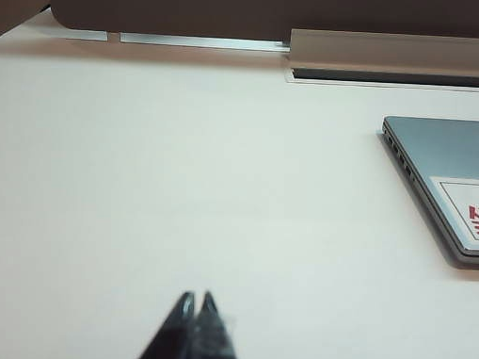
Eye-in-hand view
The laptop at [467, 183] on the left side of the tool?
no

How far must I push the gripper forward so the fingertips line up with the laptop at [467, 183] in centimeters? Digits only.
26.3

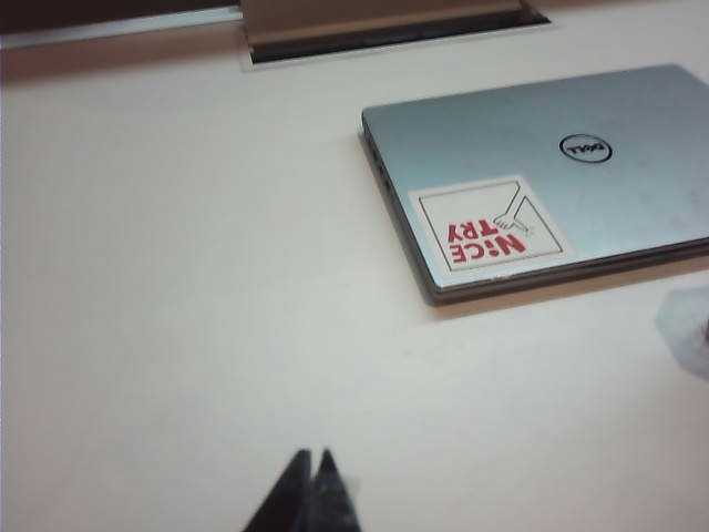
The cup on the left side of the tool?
no

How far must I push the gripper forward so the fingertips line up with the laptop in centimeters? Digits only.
31.7

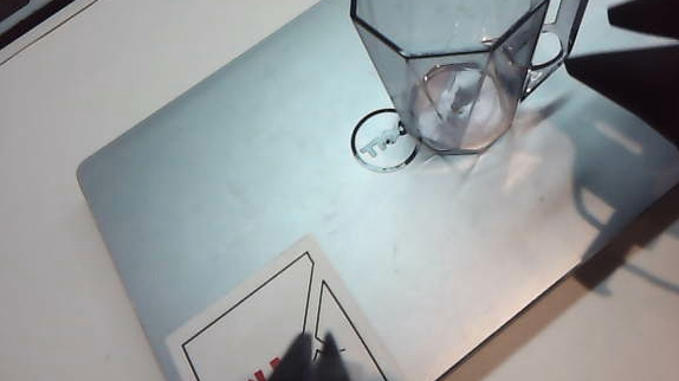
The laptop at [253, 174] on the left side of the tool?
yes

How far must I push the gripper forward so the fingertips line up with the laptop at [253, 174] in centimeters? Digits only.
19.4

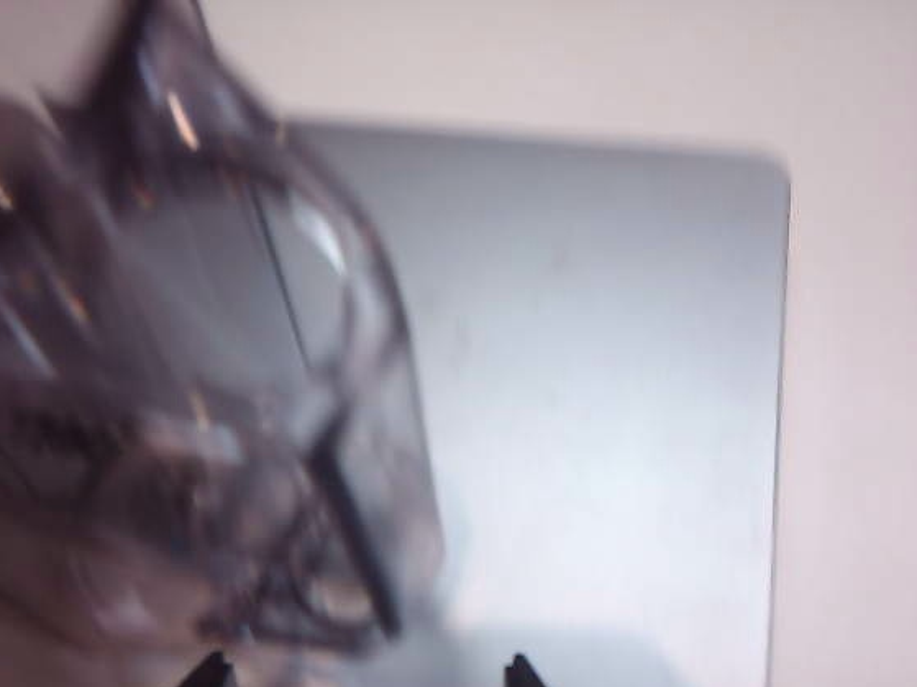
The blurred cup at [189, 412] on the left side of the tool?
yes

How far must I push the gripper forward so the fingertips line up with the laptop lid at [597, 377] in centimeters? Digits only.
8.3

